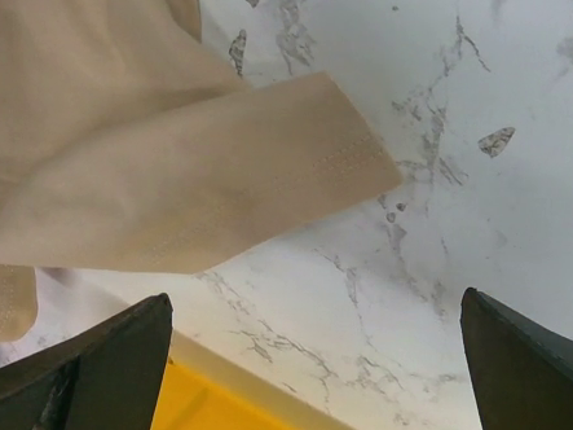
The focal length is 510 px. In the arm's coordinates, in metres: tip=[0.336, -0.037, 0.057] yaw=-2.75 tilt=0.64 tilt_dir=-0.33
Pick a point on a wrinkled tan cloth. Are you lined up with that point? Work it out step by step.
Wrinkled tan cloth: pixel (64, 44)
Where the gripper would land if lowered vertically: (375, 243)
Offset right in the image ≈ -0.134 m
Offset up in the image ≈ 0.063 m
Image right, in the arm's axes = (cos(yaw), sin(yaw)) = (cos(-2.75), sin(-2.75)) = (-0.924, -0.382)
Image up, in the arm's axes = (-sin(yaw), cos(yaw)) = (0.382, -0.924)
Move = offset right × image right + offset up × image up = -0.134 × (-0.924, -0.382) + 0.063 × (0.382, -0.924) = (0.148, -0.007) m
Target = tip + move = (0.336, -0.037) + (0.148, -0.007) = (0.484, -0.044) m
Length of the move = √(0.148² + (-0.007)²) = 0.148 m
Lined up (within 0.02 m)? 0.148 ≥ 0.02, so no
